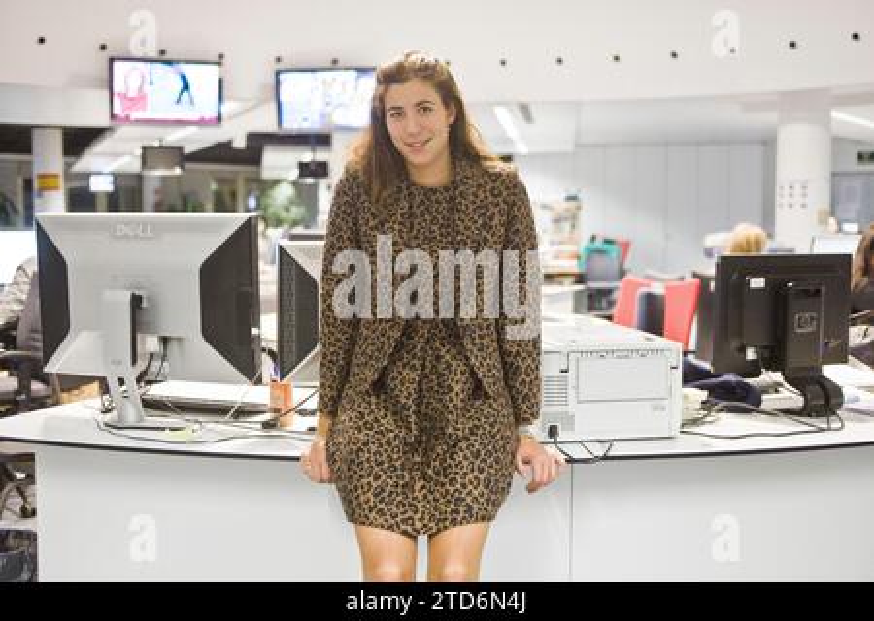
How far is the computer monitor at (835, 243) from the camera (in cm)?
650.4
